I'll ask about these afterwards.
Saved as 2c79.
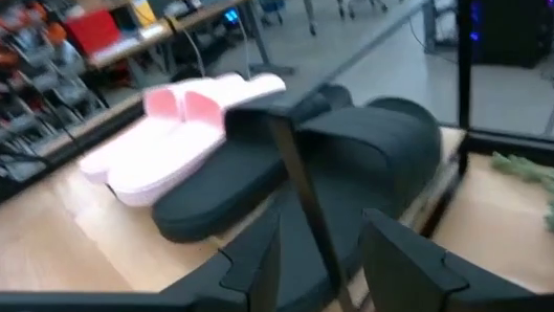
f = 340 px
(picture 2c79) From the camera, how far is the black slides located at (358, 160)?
~25.0 cm

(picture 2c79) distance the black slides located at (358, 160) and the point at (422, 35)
~301.7 cm

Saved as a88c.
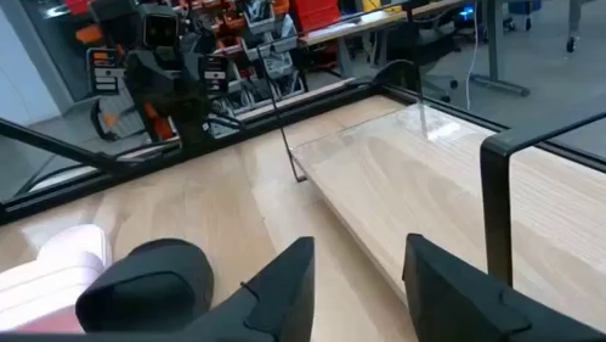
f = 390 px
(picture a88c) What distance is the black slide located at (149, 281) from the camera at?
~33.4 cm

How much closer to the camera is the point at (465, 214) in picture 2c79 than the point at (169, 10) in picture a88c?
27.9 cm

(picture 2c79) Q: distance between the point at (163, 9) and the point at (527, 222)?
~310.2 cm

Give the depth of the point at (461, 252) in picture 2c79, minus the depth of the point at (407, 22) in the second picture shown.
-236.6 cm

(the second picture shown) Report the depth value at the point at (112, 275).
~33.1 cm

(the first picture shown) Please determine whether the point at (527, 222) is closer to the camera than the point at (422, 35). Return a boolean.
true

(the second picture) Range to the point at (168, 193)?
~62.2 cm

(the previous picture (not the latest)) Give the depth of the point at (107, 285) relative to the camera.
~34.4 cm

